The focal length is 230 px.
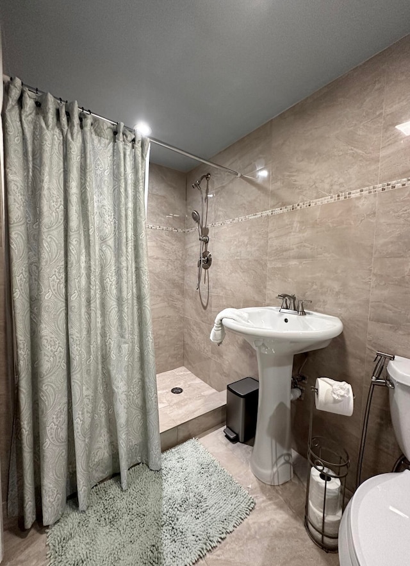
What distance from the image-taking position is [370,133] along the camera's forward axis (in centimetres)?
113

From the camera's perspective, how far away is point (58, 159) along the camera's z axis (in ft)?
3.42

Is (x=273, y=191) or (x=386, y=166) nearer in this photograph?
(x=386, y=166)

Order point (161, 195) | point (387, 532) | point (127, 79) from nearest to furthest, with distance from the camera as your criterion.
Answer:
1. point (387, 532)
2. point (127, 79)
3. point (161, 195)

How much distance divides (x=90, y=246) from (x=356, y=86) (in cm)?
157

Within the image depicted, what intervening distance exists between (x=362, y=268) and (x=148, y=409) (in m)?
1.39

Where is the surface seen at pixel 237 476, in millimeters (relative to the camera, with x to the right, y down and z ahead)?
(188, 1122, 1329)

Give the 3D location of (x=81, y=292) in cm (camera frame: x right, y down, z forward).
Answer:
(-58, 5, 108)

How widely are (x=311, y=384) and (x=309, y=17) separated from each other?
179cm

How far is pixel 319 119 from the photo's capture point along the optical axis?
132 cm

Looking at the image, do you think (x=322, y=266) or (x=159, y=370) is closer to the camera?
(x=322, y=266)

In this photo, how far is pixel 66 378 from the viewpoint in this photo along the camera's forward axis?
3.56ft

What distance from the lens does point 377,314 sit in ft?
3.66

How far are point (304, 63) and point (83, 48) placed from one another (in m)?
1.08

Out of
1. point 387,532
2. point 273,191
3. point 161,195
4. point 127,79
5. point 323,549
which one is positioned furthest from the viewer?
point 161,195

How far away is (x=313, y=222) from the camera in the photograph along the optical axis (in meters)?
1.36

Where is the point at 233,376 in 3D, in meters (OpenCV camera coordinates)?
(0.24, 0.80, 1.95)

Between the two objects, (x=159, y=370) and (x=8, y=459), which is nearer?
(x=8, y=459)

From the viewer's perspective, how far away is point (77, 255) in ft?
3.49

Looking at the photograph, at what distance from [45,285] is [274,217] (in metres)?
1.39

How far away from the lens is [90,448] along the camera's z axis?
1.20 m

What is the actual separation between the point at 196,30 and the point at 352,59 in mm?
776

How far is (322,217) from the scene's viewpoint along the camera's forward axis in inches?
51.9
